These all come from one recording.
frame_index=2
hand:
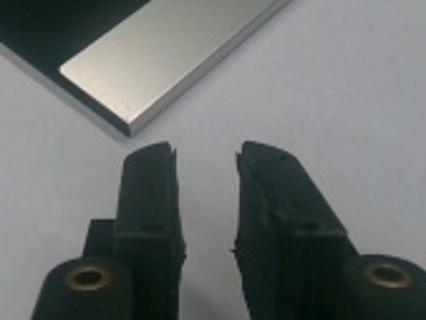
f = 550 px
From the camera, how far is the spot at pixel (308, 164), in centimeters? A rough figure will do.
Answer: 15 cm.
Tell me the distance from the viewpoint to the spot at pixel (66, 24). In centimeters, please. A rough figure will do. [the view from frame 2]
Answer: 17 cm.
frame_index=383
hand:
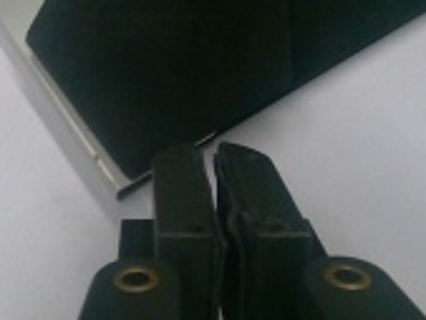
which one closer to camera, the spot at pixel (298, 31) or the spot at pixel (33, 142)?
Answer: The spot at pixel (33, 142).
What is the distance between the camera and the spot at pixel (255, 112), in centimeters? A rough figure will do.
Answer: 14 cm.
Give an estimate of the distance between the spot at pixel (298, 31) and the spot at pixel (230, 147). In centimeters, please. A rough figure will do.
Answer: 7 cm.
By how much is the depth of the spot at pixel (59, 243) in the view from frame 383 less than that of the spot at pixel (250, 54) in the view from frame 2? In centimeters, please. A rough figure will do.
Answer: 5 cm.
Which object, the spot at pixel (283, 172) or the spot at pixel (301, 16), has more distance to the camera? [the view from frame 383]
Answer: The spot at pixel (301, 16).
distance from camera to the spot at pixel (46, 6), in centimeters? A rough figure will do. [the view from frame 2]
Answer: 17 cm.
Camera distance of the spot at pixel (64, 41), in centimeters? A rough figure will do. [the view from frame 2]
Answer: 16 cm.
